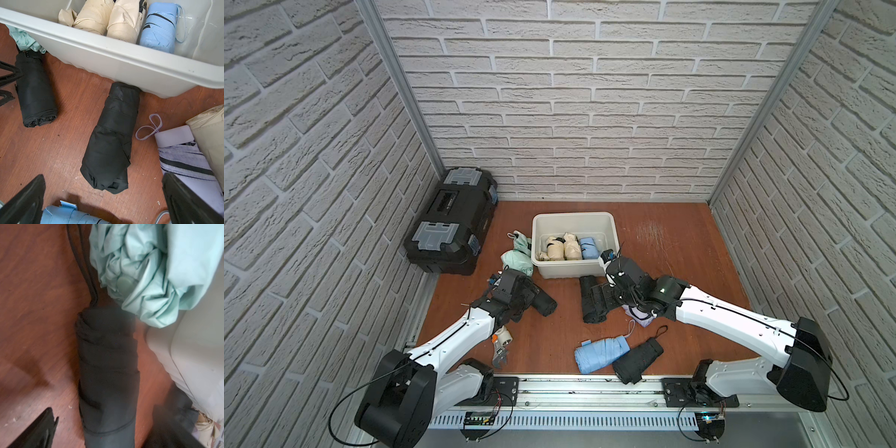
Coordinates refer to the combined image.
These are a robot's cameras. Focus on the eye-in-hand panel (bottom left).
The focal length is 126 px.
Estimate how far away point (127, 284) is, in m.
0.090
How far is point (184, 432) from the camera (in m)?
0.068
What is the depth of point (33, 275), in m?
0.093
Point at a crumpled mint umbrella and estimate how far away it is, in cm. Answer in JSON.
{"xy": [152, 273], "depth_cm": 7.7}
